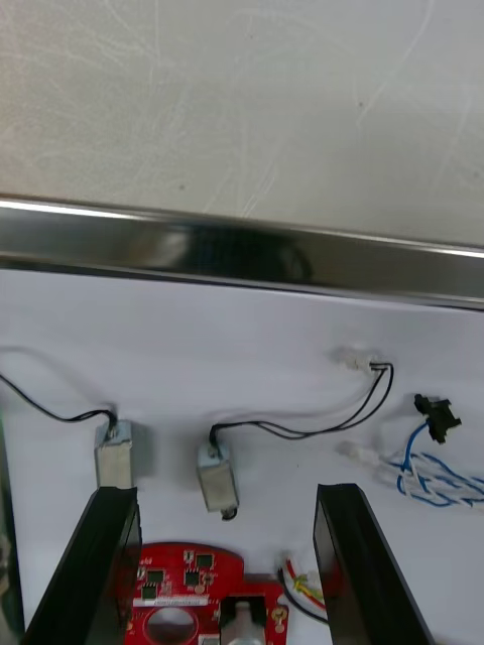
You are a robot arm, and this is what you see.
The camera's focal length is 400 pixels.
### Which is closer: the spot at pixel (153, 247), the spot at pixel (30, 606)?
spot at pixel (153, 247)

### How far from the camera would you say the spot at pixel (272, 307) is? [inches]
4.4

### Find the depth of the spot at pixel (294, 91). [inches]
3.8

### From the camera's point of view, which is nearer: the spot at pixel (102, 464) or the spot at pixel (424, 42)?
spot at pixel (424, 42)

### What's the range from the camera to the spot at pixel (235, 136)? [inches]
3.9

